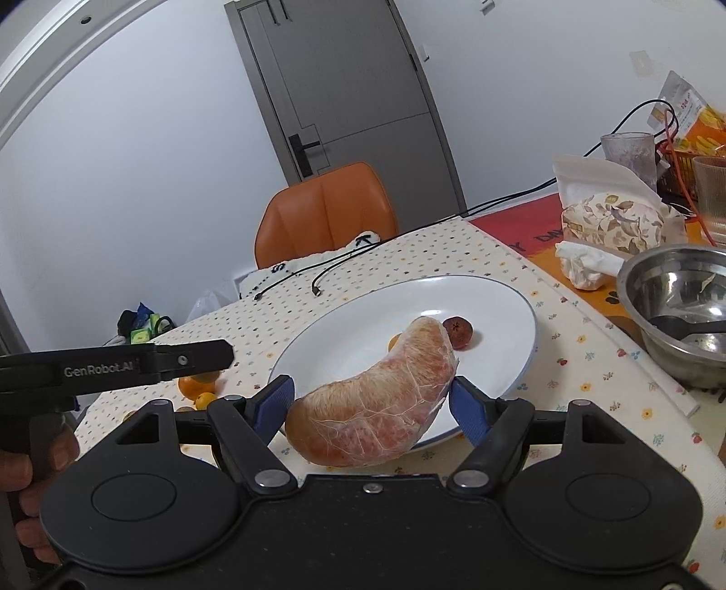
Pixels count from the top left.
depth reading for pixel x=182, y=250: 173cm.
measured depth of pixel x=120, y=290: 174cm.
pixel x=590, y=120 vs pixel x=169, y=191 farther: Pixel x=169, y=191.
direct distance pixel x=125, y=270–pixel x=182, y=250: 46cm.
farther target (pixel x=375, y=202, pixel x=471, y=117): Pixel x=471, y=117.
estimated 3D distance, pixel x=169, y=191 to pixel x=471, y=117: 162cm.
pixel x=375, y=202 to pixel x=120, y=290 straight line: 185cm.
